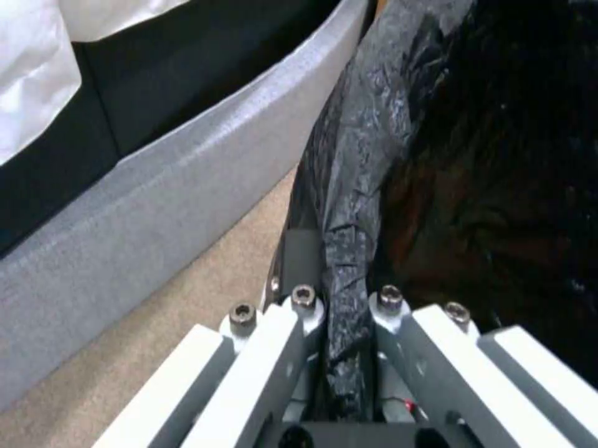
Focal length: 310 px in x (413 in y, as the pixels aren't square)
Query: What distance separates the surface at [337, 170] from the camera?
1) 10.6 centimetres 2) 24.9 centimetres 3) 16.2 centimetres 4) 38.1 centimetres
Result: 1
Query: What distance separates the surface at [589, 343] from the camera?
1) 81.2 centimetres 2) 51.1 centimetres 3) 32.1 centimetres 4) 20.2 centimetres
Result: 4
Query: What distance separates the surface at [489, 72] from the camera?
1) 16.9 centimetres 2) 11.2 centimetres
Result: 1
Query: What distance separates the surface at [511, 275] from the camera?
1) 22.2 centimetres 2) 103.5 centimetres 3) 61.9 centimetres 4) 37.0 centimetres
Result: 1
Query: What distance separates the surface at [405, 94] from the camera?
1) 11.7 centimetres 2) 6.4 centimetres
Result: 1
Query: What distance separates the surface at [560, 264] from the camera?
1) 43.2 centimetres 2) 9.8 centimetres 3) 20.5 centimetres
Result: 3
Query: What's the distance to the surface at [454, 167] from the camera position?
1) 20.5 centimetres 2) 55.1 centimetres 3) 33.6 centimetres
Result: 1
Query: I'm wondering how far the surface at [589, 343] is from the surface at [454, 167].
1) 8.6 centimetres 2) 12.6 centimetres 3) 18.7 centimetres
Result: 2
